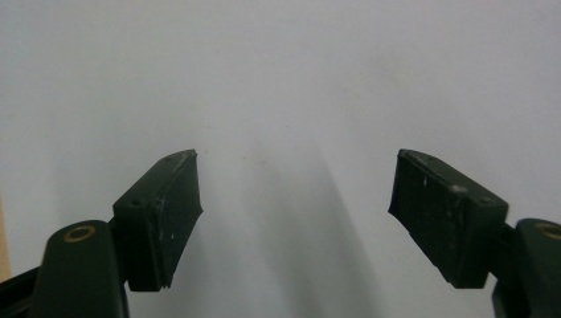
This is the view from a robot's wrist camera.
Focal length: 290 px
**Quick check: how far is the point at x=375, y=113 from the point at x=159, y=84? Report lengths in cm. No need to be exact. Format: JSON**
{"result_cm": 12}

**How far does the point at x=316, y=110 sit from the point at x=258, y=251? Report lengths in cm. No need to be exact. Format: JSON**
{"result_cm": 8}

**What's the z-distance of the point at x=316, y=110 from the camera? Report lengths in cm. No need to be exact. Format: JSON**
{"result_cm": 15}

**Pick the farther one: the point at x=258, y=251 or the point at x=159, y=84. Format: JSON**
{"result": "point at x=159, y=84"}

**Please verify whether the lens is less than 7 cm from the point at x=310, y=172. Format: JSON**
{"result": false}

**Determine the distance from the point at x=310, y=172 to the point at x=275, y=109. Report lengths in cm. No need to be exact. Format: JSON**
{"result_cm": 4}

